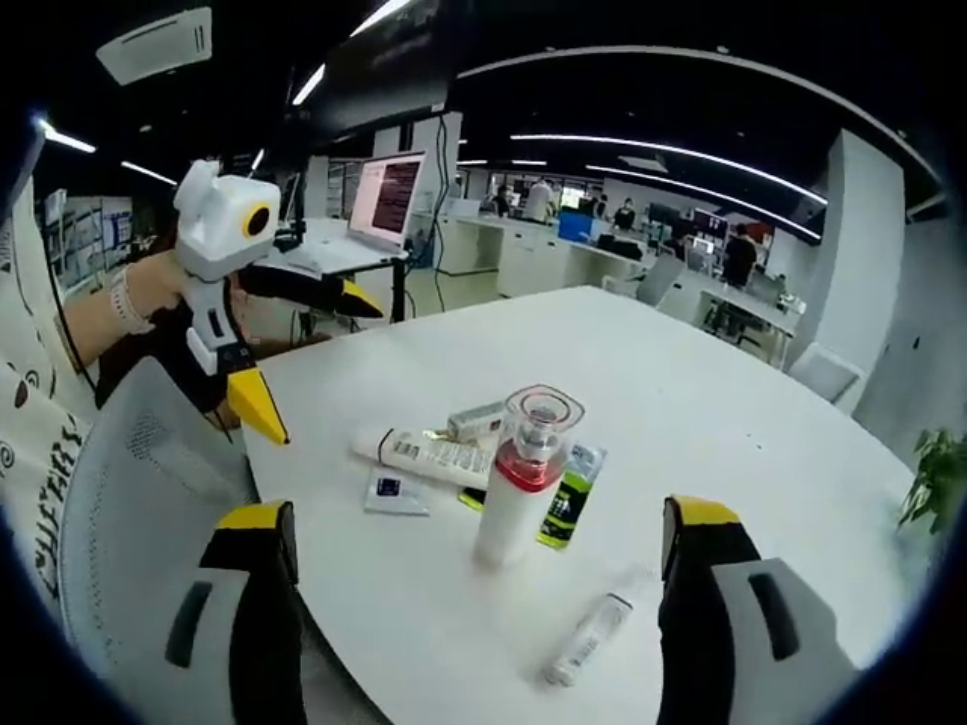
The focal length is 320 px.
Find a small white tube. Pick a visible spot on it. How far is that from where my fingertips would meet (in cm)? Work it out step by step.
Where the fingertips would meet: at (505, 493), depth ≈ 12.8 cm
Small white tube: at (458, 464), depth ≈ 30.8 cm
Forward = object depth − fingertip depth = 30.8 − 12.8 = 18.0 cm
Right of the fingertips ≈ -3.2 cm
Down from the fingertips ≈ 4.6 cm
Straight-line distance = √(forward² + right² + down²) = √(18.0² + (-3.2)² + 4.6²) = 18.9 cm
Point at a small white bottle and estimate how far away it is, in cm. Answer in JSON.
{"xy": [532, 449], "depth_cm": 17.5}
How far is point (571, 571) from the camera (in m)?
0.231
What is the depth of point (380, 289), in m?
2.045
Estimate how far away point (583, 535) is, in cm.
26.6
